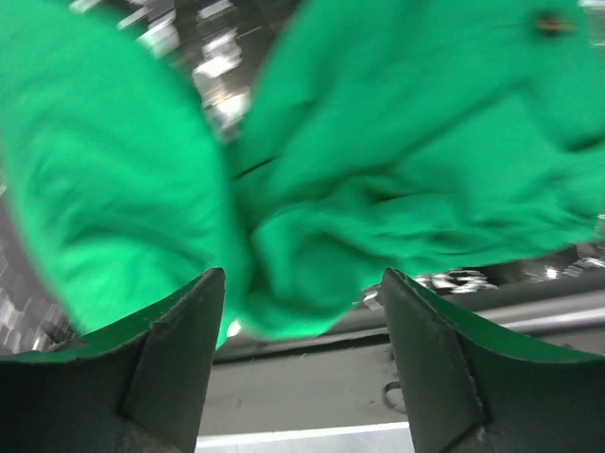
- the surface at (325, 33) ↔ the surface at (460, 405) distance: 21.5 cm.
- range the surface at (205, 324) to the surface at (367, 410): 33.2 cm.
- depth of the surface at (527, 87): 22.5 cm.
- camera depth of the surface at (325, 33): 22.3 cm.
